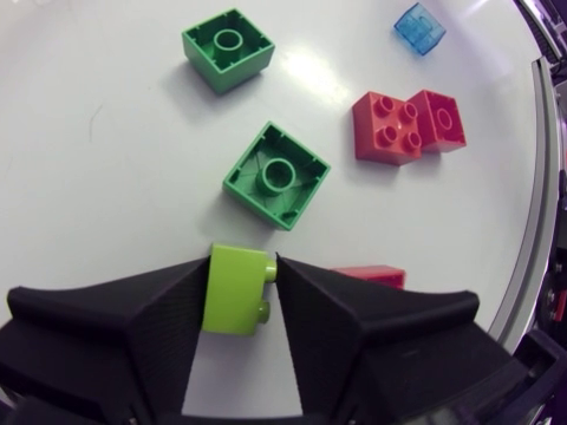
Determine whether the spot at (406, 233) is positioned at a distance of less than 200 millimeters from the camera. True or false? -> true
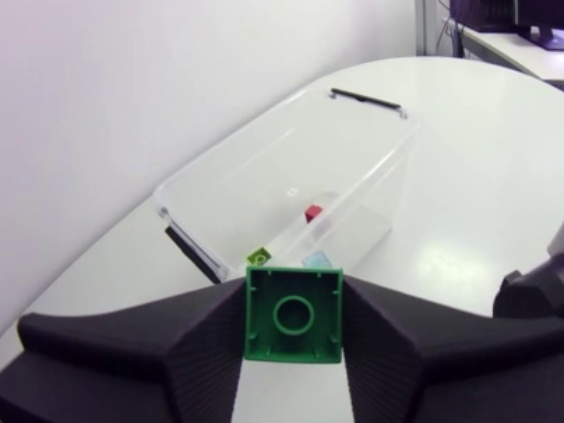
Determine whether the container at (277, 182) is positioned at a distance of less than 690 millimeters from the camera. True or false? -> true
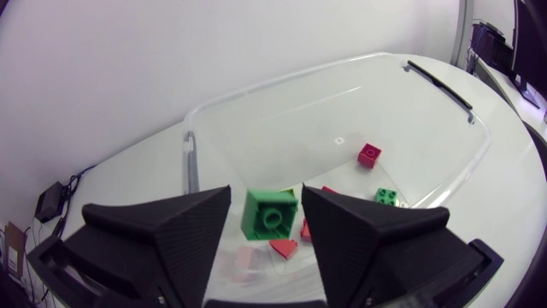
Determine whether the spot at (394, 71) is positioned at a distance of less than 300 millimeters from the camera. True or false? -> true
